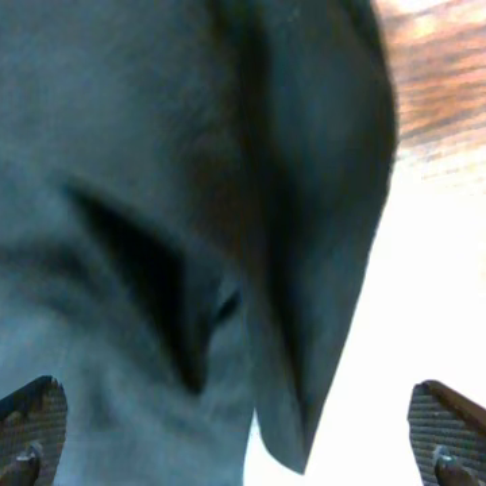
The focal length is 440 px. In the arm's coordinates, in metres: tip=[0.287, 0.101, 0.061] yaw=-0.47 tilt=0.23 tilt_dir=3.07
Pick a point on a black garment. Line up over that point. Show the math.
Black garment: at (100, 164)
Where the gripper would land: (278, 251)
Offset right in the picture ≈ -0.060 m
Offset up in the picture ≈ 0.028 m
Picture right, in the arm's axes = (cos(yaw), sin(yaw)) = (cos(-0.47), sin(-0.47)) = (0.892, -0.453)
Picture up, in the arm's axes = (-sin(yaw), cos(yaw)) = (0.453, 0.892)
Move = offset right × picture right + offset up × picture up = -0.060 × (0.892, -0.453) + 0.028 × (0.453, 0.892) = (-0.041, 0.052) m
Goal = tip + move = (0.287, 0.101) + (-0.041, 0.052) = (0.246, 0.153) m
Length of the move = √((-0.041)² + 0.052²) = 0.066 m
Already lined up (within 0.02 m)? 0.066 ≥ 0.02, so no
